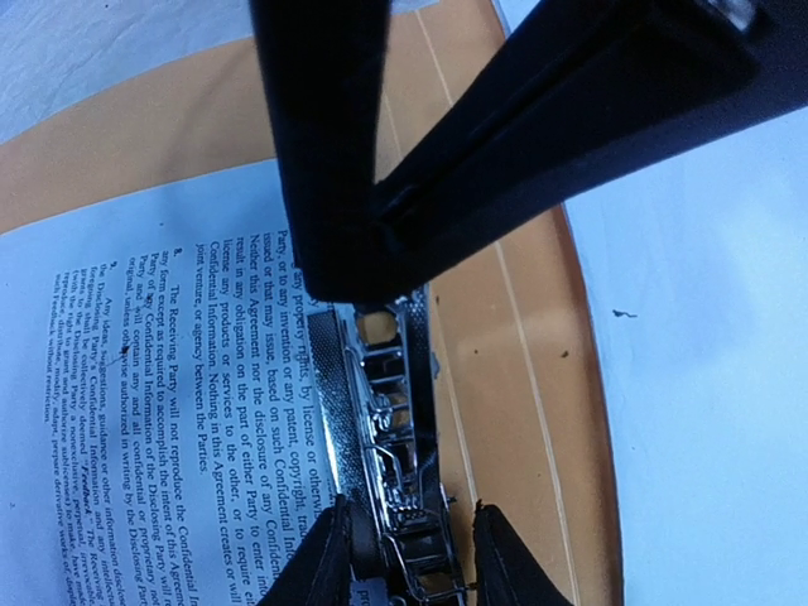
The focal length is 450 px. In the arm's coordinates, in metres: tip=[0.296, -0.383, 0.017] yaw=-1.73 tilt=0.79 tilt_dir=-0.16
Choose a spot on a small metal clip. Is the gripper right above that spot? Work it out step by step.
Small metal clip: at (392, 442)
Spot straight below the gripper: (410, 521)
Gap right in the picture ≈ -0.003 m
Gap up in the picture ≈ 0.020 m
Picture right, in the arm's axes = (cos(yaw), sin(yaw)) = (cos(-1.73), sin(-1.73)) = (-0.159, -0.987)
Picture up, in the arm's axes = (-sin(yaw), cos(yaw)) = (0.987, -0.159)
Move = gap right * picture right + gap up * picture up = -0.003 * (-0.159, -0.987) + 0.020 * (0.987, -0.159) = (0.020, 0.000) m
New position = tip + move = (0.296, -0.383) + (0.020, 0.000) = (0.316, -0.383) m
Length of the move = sqrt(0.020^2 + 0.000^2) = 0.02000 m
Lined up (within 0.02 m)? 0.02000 >= 0.02, so no
